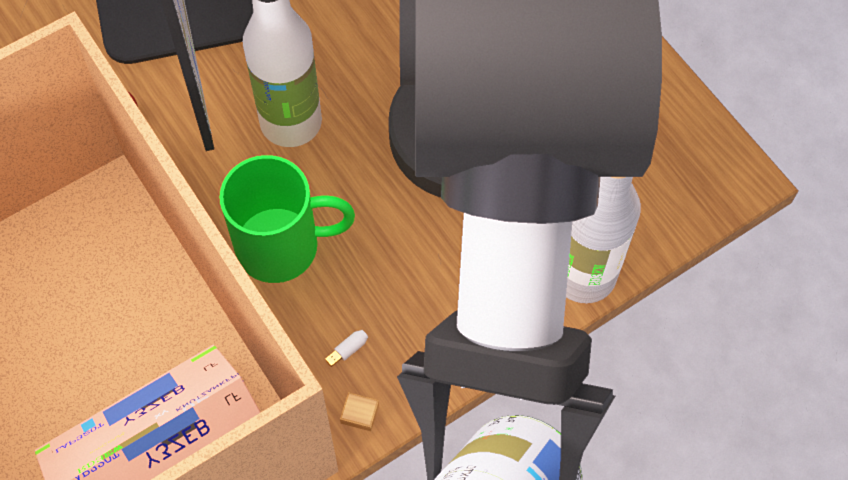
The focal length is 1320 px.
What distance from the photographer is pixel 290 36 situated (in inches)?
44.01

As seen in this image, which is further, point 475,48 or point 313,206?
point 313,206

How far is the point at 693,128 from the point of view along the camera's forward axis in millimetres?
1272

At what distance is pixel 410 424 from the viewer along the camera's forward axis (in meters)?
1.146

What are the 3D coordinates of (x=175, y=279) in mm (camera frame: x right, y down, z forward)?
(-225, 36, 1199)

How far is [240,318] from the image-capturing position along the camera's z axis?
3.566 feet

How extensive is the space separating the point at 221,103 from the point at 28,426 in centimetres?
35.6

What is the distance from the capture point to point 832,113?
85.58 inches

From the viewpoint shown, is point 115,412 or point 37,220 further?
point 37,220

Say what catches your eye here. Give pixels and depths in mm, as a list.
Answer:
- block (359, 411): 1134 mm
- mug (271, 207): 1224 mm

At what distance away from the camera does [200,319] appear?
1.182 m

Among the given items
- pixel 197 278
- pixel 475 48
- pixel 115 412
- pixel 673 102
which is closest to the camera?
pixel 475 48

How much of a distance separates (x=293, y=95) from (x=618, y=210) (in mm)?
319

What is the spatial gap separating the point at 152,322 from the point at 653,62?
671mm

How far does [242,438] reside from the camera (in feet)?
2.998

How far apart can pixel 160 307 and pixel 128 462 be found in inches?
7.21

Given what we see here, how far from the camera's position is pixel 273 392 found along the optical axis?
1.154 meters

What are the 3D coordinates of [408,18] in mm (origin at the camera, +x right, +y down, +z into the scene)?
(-12, -173, 1035)
